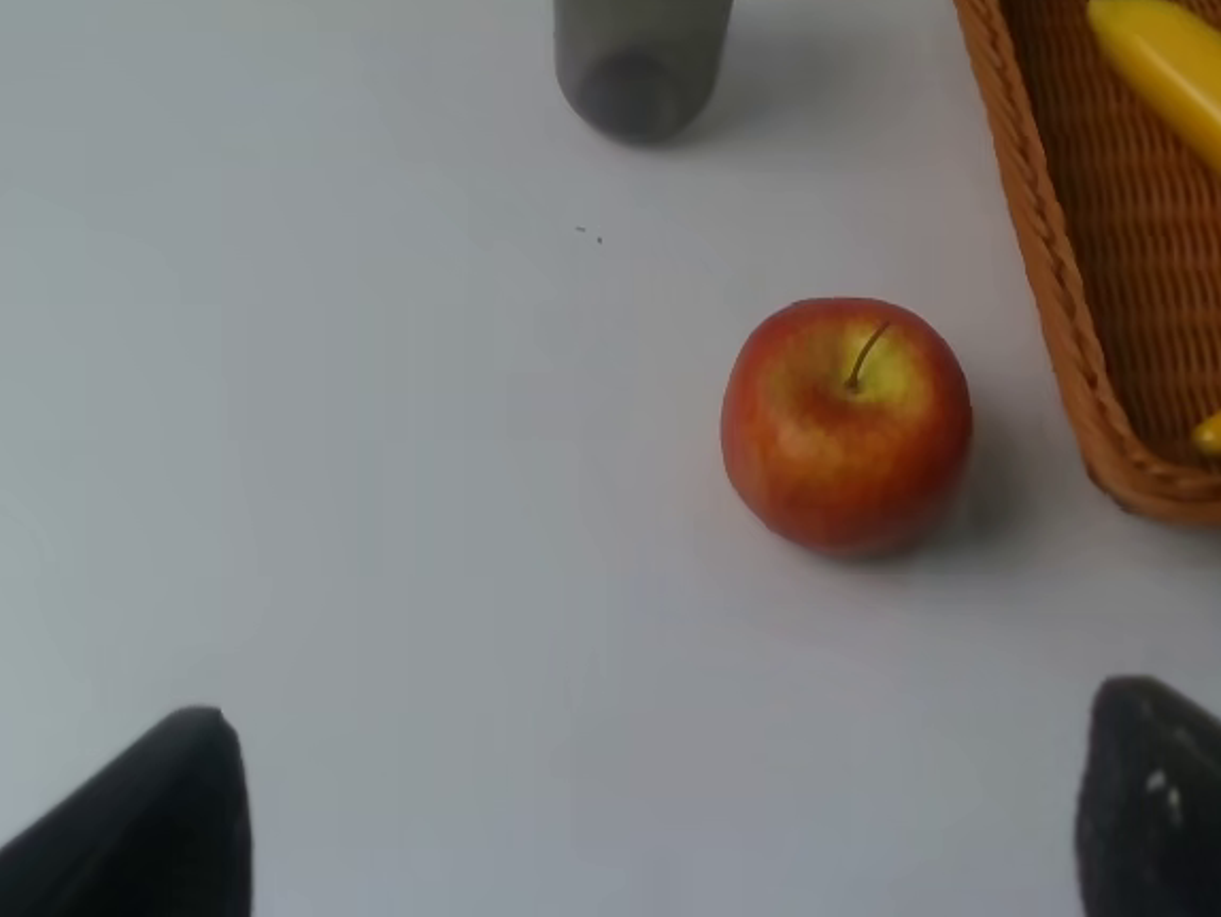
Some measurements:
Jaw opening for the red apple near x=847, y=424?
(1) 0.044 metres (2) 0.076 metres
(2) 0.076 metres
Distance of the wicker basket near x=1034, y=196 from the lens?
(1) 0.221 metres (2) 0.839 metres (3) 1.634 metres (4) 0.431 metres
(4) 0.431 metres
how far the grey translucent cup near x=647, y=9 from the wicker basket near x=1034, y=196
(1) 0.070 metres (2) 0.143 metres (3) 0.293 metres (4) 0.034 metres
(2) 0.143 metres
